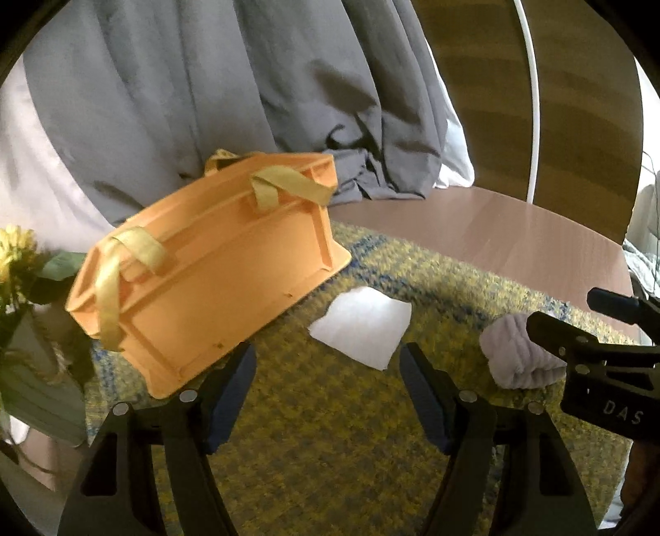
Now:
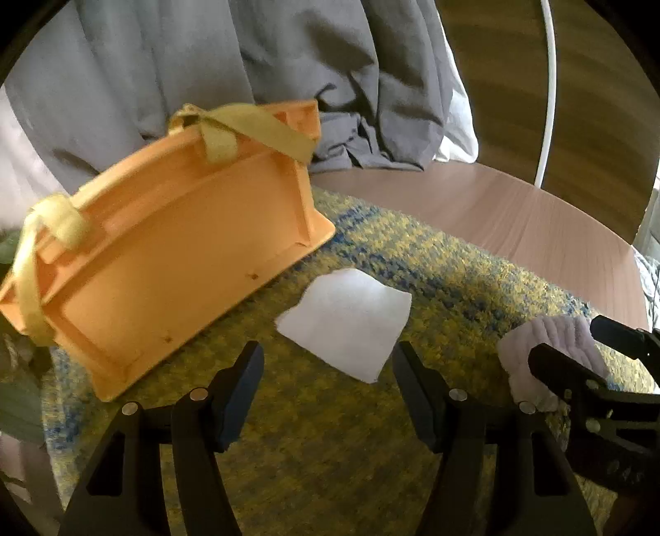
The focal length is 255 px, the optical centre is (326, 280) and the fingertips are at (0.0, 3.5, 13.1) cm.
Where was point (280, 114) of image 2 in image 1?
[307, 171]
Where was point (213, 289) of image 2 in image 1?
[257, 305]
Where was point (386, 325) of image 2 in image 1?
[393, 328]
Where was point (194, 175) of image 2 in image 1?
[245, 219]
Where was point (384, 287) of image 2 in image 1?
[391, 300]
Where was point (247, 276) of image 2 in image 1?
[283, 295]
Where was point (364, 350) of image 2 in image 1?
[376, 346]
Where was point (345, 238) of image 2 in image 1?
[359, 263]
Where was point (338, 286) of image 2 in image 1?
[355, 301]
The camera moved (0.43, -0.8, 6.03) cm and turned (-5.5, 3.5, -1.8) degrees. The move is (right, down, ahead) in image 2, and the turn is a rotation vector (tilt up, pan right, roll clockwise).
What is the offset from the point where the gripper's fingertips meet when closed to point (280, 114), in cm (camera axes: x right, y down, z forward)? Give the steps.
Match in image 1: (307, 171)
Lens distortion: too large to triangulate
Depth by eye ≈ 14.5 cm
Right of the camera ≈ -3.1 cm
Down from the camera ≈ -11.4 cm
From the fingertips = (right, down, depth) - fingertips = (-3.1, -11.4, 14.5) - (0.0, 3.5, 13.1) = (-3.1, -14.9, 1.4) cm
If I closed now, would that point be between the fingertips? no
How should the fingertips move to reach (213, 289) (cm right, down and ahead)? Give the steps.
Match in image 1: (257, 305)
Lens distortion: too large to triangulate
Depth by eye ≈ 19.5 cm
Right of the camera ≈ -9.3 cm
Down from the camera ≈ 0.7 cm
From the fingertips = (right, down, depth) - fingertips = (-9.3, 0.7, 19.5) - (0.0, 3.5, 13.1) = (-9.3, -2.8, 6.4) cm
If I closed now, would that point be between the fingertips? no
